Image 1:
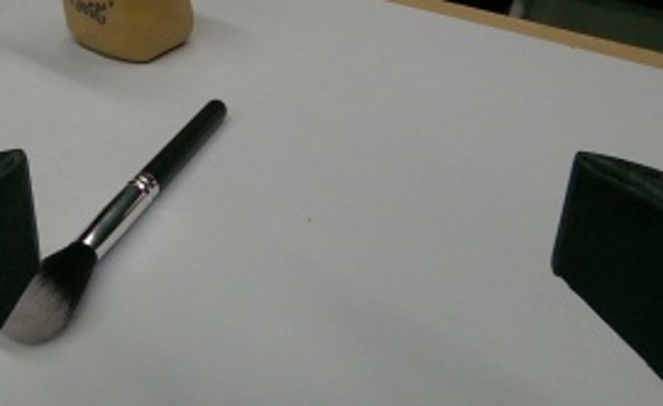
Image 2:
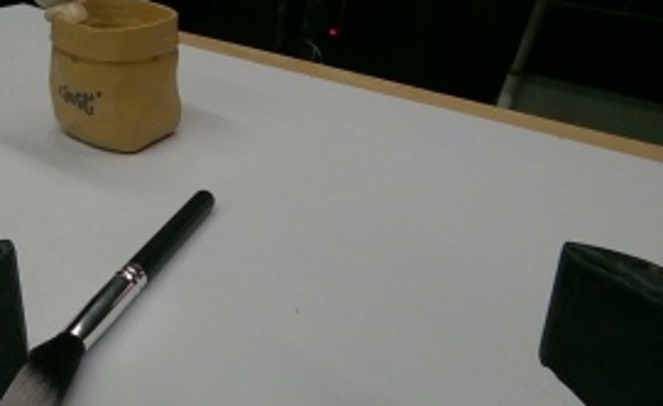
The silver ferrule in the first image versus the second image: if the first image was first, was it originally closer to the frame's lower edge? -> no
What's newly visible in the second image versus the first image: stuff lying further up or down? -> up
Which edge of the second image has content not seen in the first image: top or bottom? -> top
